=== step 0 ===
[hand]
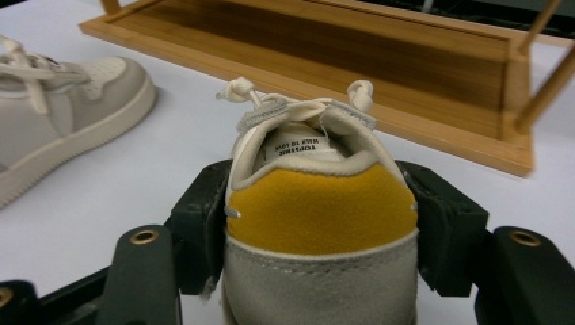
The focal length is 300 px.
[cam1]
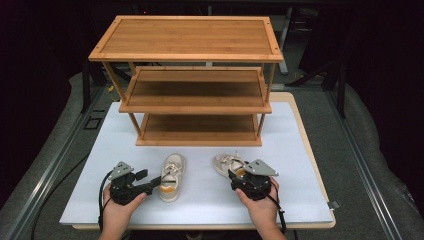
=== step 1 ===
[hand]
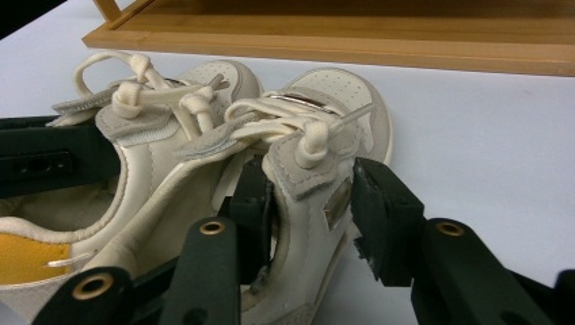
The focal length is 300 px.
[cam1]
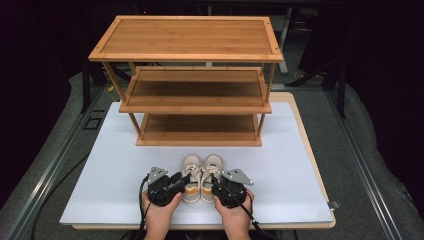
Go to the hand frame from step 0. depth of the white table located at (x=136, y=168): 207 mm
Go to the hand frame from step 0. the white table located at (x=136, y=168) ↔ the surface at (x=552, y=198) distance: 277 mm
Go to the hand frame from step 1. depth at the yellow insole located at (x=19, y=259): 72 mm
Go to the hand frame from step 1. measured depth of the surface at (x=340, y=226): 97 mm
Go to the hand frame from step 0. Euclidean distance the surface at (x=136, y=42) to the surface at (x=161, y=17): 78 mm
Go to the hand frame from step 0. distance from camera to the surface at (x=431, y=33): 335 mm
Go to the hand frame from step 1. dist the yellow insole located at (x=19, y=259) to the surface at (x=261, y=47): 211 mm
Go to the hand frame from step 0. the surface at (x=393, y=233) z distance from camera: 70 mm
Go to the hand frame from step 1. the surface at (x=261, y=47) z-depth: 241 mm
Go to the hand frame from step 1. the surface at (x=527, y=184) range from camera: 138 mm
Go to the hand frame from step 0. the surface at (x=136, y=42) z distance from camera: 314 mm
